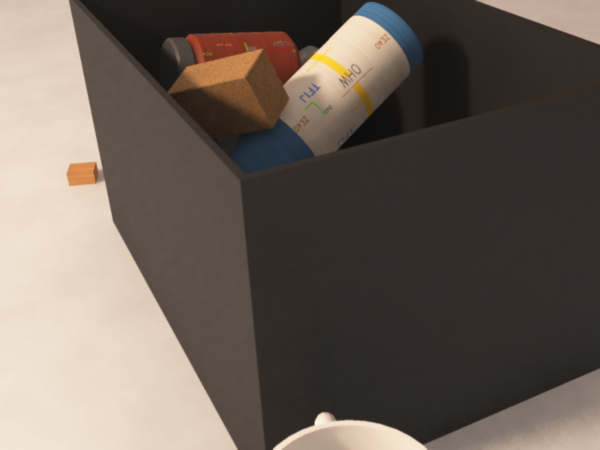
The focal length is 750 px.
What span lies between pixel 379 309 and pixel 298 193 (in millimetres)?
95

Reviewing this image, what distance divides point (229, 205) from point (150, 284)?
298 millimetres

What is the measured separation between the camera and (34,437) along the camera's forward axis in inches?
19.71

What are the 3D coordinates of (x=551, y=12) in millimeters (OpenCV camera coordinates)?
(426, -360, 1275)

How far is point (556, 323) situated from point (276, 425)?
0.652 ft

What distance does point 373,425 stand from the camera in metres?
0.353

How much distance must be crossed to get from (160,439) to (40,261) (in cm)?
26.1

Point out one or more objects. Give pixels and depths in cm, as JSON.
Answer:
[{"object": "block", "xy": [82, 173], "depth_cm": 80.0}, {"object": "bottle", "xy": [335, 90], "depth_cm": 52.9}, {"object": "box", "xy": [232, 94], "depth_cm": 49.8}]

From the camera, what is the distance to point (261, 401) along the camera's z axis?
39.8cm

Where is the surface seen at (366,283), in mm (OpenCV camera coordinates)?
(35, 30, 392)

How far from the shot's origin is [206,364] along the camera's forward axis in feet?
1.652

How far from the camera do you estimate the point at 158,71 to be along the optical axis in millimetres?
685

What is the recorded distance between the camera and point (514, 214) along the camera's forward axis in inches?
16.51

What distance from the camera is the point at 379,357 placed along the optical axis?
424mm

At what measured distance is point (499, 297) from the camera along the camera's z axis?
1.466 feet

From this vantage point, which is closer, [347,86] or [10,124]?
[347,86]

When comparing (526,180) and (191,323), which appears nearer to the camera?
(526,180)
